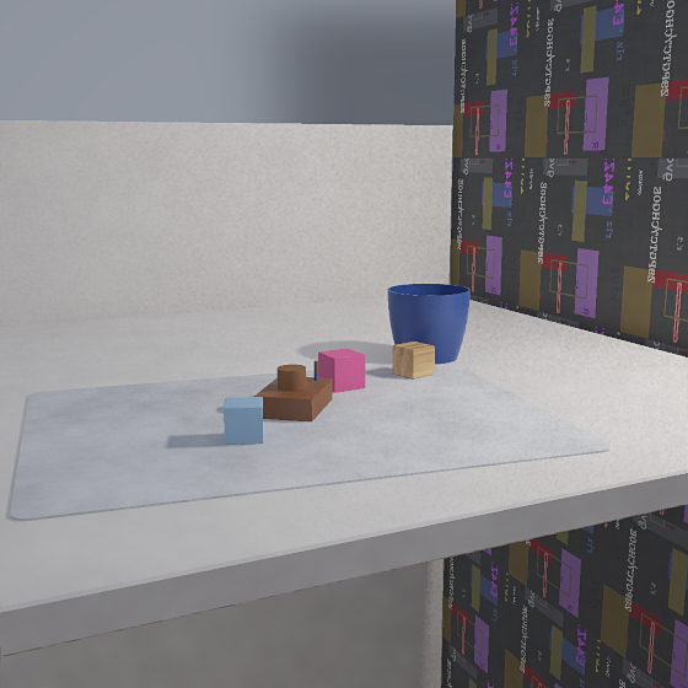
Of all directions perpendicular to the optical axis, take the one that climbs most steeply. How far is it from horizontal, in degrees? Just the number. 78
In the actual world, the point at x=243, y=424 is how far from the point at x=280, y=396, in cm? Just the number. 7.4
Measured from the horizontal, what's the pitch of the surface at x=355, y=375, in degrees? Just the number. 90
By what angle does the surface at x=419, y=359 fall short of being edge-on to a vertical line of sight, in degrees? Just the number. 0
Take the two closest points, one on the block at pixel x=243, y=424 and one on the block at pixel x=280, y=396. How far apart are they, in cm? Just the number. 3.6
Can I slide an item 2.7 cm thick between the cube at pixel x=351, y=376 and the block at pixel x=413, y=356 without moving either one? yes
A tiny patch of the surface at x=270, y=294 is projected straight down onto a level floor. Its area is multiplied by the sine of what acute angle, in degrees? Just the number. 0
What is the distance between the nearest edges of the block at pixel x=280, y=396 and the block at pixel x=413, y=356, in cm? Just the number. 10.9
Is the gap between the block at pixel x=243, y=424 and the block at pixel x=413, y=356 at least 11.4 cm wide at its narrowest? yes
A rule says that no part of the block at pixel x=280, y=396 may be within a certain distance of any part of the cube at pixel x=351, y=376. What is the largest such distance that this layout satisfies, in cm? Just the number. 2.2
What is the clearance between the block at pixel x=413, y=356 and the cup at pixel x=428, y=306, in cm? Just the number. 1.8
